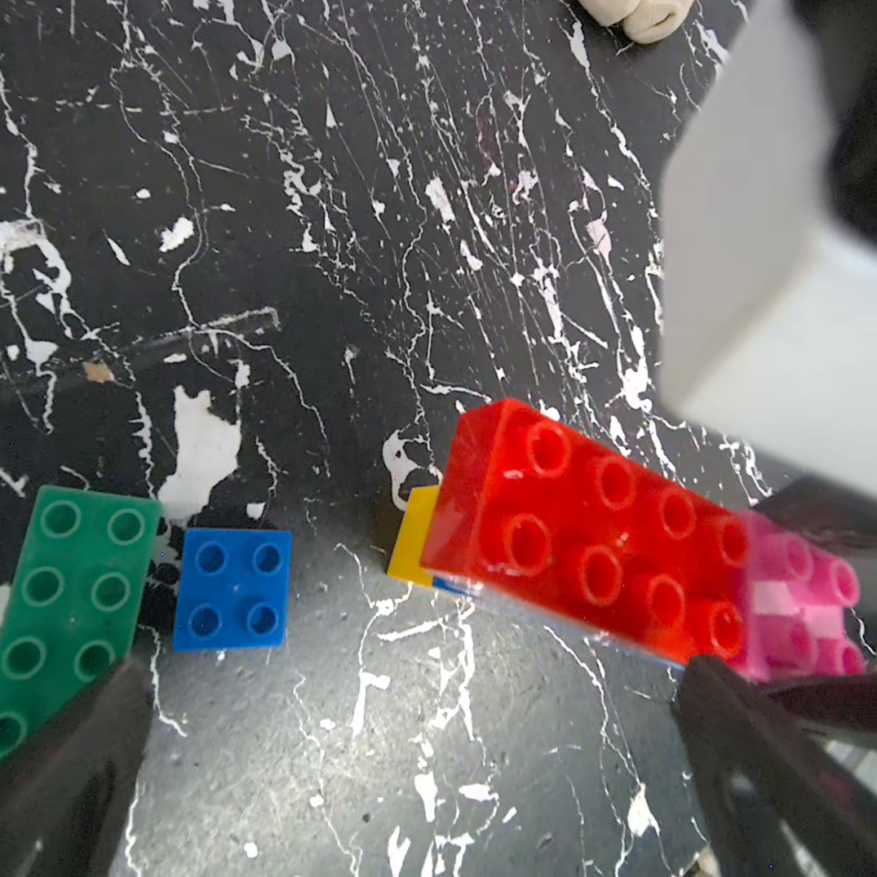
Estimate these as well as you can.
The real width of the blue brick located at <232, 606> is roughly 3.1 cm.
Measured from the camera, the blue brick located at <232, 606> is 16.0 cm away.
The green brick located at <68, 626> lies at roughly 14.3 cm from the camera.
